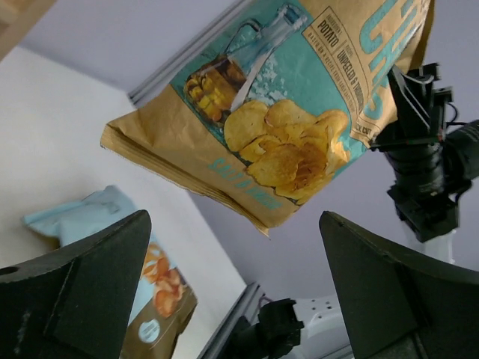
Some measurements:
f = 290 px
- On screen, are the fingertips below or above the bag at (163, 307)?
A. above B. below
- A.
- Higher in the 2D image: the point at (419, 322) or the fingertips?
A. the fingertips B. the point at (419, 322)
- A.
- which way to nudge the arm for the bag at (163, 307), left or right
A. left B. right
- A.
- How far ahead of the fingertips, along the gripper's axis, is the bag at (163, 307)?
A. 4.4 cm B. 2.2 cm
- A.
